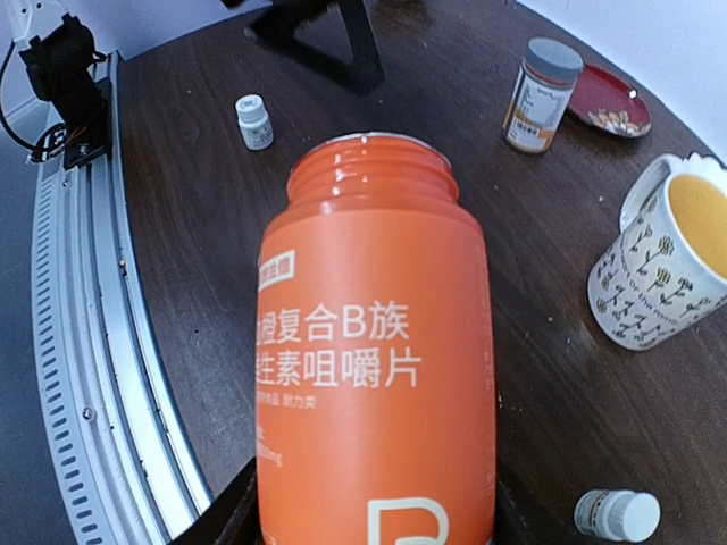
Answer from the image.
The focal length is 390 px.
Q: how far away is the surface at 534,194 from the camera in this shot
A: 329 millimeters
Q: How far does the camera sit from the surface at 578,49?
A: 483 millimeters
Q: Let me know the depth of the surface at 613,204.
A: 325 millimeters
Q: Identify the one closer to the camera: the surface at 471,32 or the surface at 673,268.
A: the surface at 673,268
Q: What's the depth of the surface at 189,494 in this frame?
A: 212 millimeters
Q: In this picture, how far from the camera is the surface at 471,294?
A: 69 millimeters
Q: Say how far the surface at 613,204 is from the surface at 471,32.
A: 342 millimeters
